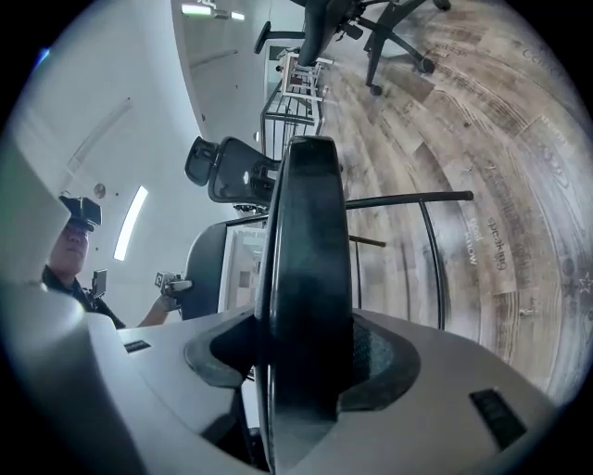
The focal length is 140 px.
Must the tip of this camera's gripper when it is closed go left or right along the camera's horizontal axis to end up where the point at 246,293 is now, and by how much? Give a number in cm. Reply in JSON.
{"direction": "left", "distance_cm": 32.5}

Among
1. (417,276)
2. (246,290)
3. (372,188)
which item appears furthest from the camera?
(246,290)

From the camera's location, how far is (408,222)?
429 mm

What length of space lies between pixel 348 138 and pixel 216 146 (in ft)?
3.234

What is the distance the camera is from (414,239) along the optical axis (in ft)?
1.301

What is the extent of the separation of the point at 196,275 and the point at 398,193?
848 millimetres

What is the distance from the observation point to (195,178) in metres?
0.711

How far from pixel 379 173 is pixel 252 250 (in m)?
0.849

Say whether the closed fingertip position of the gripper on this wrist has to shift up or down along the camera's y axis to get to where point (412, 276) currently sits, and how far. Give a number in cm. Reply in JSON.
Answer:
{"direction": "down", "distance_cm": 8.1}

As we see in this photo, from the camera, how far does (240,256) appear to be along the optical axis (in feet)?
2.615

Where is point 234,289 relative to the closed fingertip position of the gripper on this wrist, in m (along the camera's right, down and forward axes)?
(-0.365, 0.253, 0.628)

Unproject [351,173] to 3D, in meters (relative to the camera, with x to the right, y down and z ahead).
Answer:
(0.374, -0.458, 0.920)

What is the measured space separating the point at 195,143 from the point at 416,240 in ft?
3.998

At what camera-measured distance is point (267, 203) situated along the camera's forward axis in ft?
3.311

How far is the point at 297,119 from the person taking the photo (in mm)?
1971

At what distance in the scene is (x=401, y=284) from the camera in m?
0.426

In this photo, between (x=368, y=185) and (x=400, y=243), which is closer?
(x=400, y=243)

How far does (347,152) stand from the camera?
983mm

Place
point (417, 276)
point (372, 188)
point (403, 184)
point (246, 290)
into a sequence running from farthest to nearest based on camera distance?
point (246, 290)
point (372, 188)
point (403, 184)
point (417, 276)

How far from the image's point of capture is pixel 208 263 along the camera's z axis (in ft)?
1.491

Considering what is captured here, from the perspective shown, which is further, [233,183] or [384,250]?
[233,183]

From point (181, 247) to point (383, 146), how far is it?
4783mm

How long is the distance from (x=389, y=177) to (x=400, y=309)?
0.541 meters

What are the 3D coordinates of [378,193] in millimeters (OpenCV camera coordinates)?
(383, -210, 610)

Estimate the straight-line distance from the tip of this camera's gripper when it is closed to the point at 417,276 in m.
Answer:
0.475

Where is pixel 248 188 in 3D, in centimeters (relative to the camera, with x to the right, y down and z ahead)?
(-36.0, -34.0, 93.0)

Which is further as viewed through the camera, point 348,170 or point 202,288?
point 348,170
